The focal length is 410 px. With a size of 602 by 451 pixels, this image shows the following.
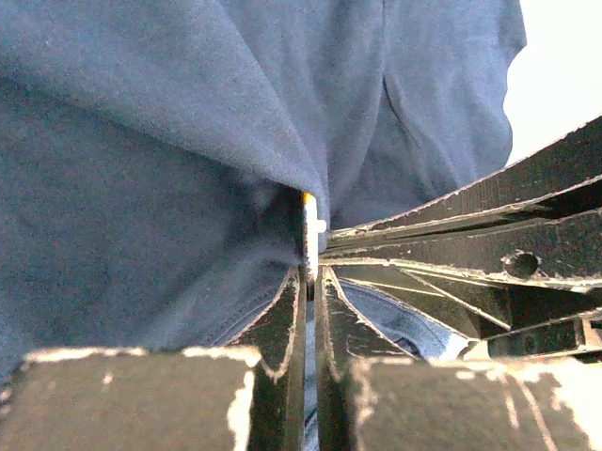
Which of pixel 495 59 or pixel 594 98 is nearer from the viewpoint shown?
pixel 495 59

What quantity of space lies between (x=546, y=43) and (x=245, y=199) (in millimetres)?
301

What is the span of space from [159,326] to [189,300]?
13 mm

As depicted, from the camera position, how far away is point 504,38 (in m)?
0.26

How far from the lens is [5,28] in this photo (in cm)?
10.1

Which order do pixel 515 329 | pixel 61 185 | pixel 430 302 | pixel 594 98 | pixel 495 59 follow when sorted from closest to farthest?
pixel 61 185, pixel 515 329, pixel 430 302, pixel 495 59, pixel 594 98

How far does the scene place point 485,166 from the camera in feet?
0.81

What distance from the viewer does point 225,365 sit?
3.3 cm

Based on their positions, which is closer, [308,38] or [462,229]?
[462,229]

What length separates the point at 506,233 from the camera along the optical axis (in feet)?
0.40

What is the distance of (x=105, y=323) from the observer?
129 mm

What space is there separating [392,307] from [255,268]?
7.8 cm

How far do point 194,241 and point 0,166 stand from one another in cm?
5.7

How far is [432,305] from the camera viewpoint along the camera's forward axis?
0.17m

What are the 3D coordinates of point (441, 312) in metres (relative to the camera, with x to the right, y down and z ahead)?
(0.059, 0.036, 0.166)

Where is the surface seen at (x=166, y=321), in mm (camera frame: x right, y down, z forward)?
(-45, 33, 139)

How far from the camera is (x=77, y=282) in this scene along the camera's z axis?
0.12m

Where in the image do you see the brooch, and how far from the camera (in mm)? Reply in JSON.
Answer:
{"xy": [311, 230], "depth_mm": 145}
